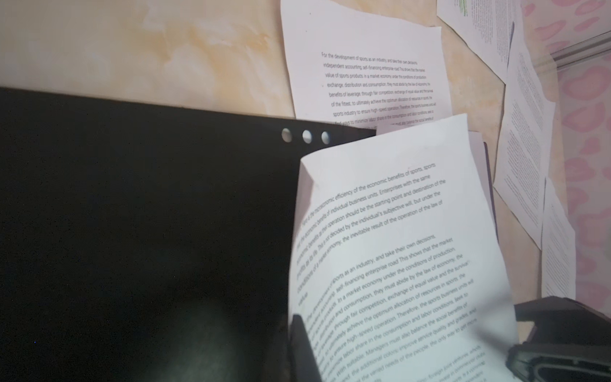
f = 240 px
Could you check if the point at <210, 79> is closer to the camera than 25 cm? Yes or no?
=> yes
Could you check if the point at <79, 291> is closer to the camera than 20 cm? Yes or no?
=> yes
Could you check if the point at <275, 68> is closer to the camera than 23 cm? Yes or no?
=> yes
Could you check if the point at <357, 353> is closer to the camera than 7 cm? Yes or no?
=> no
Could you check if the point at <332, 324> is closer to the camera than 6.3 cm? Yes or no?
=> no
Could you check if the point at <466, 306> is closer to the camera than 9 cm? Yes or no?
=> no
